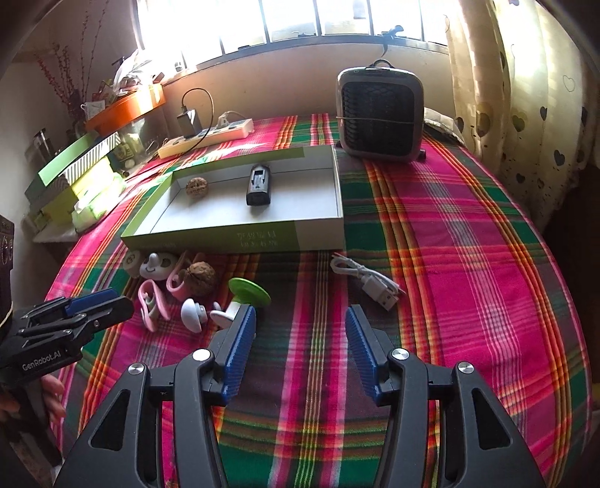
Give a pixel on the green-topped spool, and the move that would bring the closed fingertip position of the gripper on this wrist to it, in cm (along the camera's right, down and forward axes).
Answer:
(248, 295), offset (-3.5, -0.7, 2.5)

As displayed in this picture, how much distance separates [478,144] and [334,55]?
0.411 metres

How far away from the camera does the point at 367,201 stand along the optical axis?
238 millimetres

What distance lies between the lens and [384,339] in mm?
86

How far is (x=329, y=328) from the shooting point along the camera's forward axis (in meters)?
0.152

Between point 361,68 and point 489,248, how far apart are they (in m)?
0.257

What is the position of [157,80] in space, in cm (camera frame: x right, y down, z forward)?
(-43.6, -53.1, 46.5)

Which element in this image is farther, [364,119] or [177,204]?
[177,204]

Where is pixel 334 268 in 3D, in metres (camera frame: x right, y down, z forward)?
(0.028, 0.013, 0.179)

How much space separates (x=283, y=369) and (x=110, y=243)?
32.7cm

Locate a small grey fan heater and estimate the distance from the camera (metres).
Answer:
[381, 113], 0.238 metres

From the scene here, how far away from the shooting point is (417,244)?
0.188m

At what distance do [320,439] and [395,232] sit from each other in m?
0.179

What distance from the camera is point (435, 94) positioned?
1.441ft

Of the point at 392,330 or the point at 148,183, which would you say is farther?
the point at 148,183

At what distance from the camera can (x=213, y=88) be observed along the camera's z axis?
0.532 metres

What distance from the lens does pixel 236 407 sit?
120mm

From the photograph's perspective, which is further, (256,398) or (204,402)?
(256,398)

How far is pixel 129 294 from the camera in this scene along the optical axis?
19.8 cm

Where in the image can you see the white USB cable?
(366,280)
